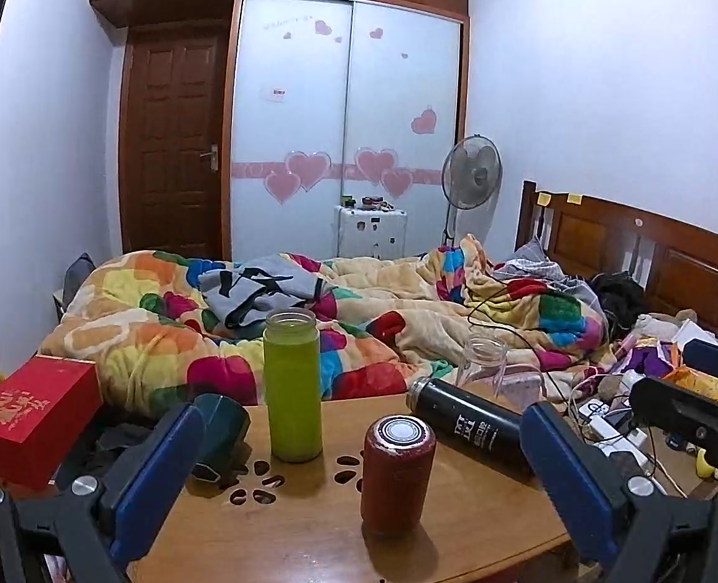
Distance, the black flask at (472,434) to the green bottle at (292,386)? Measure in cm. roughly 23.6cm
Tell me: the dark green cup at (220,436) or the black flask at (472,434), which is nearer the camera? the dark green cup
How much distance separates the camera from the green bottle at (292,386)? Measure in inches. roughly 15.8in
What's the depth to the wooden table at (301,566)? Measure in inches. roughly 11.4in
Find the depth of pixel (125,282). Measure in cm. roughly 103.1cm
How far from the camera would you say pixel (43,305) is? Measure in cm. roughly 151.0cm
